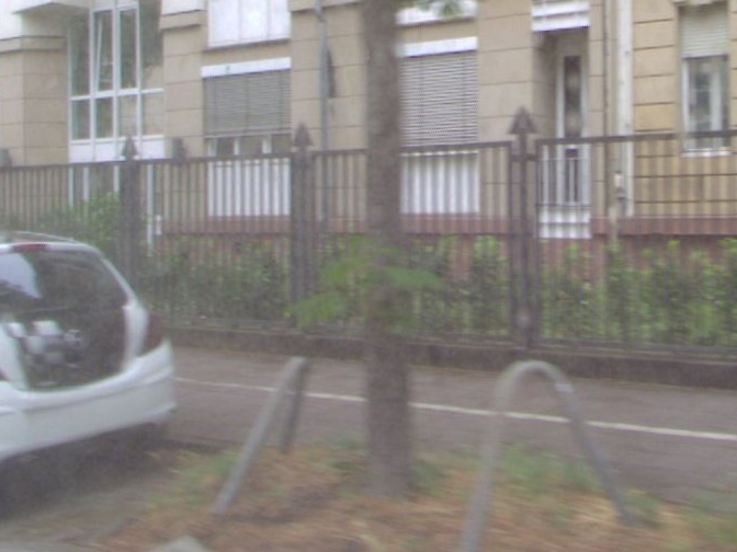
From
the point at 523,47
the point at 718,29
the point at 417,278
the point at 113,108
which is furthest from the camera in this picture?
the point at 113,108

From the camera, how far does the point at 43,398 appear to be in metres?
6.21

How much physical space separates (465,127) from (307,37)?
3516 millimetres

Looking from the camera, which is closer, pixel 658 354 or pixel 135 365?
pixel 135 365

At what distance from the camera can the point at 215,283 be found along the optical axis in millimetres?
12160

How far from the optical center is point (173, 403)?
22.8 feet

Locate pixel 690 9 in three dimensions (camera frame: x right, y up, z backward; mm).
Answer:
(4460, 3557, -14379)

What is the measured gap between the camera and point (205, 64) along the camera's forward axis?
19.8 meters

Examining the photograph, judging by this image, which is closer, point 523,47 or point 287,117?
point 523,47

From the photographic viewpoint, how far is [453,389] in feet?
28.3

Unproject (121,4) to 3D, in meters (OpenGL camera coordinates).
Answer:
(-4.90, 5.24, -22.02)

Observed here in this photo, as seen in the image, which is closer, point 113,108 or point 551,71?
point 551,71

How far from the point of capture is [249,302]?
1171 cm

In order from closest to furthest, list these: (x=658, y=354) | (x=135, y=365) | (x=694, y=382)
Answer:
(x=135, y=365) < (x=694, y=382) < (x=658, y=354)

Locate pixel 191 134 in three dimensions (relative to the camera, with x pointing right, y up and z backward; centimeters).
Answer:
(-319, 252, -2014)

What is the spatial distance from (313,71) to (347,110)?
959mm

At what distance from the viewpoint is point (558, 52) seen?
1624 centimetres

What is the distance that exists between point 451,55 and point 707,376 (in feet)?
30.9

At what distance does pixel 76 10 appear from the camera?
2291cm

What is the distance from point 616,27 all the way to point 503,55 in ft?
6.15

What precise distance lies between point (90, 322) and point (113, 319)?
0.50ft

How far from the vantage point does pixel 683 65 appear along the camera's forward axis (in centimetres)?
1446

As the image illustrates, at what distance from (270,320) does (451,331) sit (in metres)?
2.60
